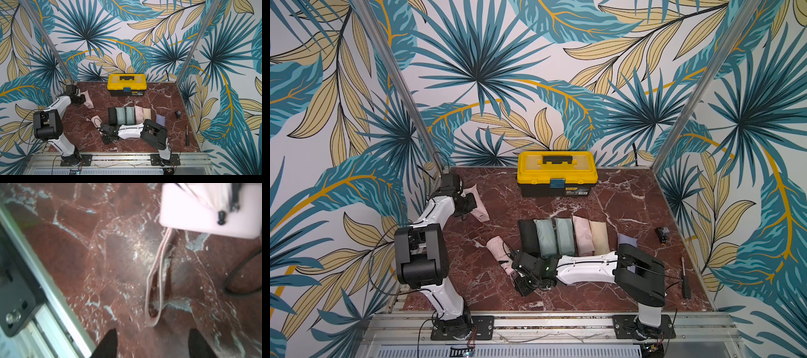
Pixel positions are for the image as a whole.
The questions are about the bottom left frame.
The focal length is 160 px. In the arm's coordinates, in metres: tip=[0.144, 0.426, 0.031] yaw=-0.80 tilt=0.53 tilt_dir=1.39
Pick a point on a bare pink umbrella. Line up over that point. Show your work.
Bare pink umbrella: pixel (212, 208)
Spot straight below the gripper: (163, 318)
Offset right in the image ≈ 0.032 m
Offset up in the image ≈ 0.069 m
Image right, in the arm's axes = (cos(yaw), sin(yaw)) = (cos(-0.80), sin(-0.80)) = (0.697, -0.717)
Image up, in the arm's axes = (-sin(yaw), cos(yaw)) = (0.717, 0.697)
Move = offset right × image right + offset up × image up = 0.032 × (0.697, -0.717) + 0.069 × (0.717, 0.697) = (0.072, 0.025) m
Goal = tip + move = (0.144, 0.426) + (0.072, 0.025) = (0.216, 0.451) m
Length of the move = √(0.072² + 0.025²) = 0.076 m
Lined up before the move (within 0.02 m)? 0.076 ≥ 0.02, so no
